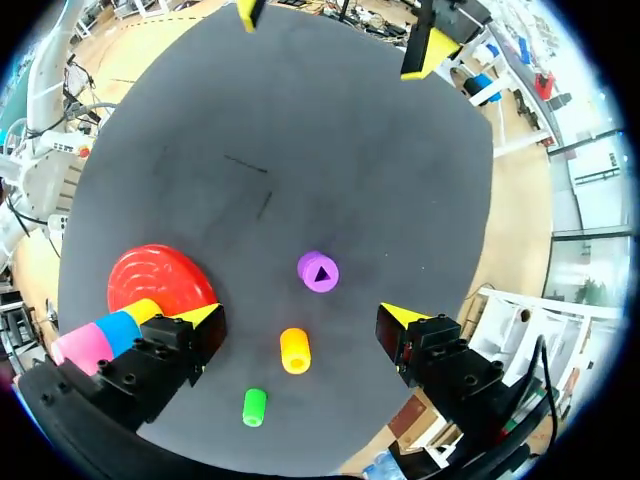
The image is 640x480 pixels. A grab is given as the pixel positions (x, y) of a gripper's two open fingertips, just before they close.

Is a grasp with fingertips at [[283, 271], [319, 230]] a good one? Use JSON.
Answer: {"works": false, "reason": "slips"}

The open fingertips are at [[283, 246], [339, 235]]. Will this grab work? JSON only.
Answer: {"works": false, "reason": "slips"}

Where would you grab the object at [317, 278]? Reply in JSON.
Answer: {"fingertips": [[295, 284], [337, 252]]}

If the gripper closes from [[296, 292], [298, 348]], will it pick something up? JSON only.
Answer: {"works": false, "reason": "finger_hits_object"}

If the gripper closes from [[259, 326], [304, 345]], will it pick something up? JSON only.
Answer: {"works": false, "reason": "finger_hits_object"}

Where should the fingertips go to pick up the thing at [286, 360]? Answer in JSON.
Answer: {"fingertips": [[271, 347], [317, 347]]}

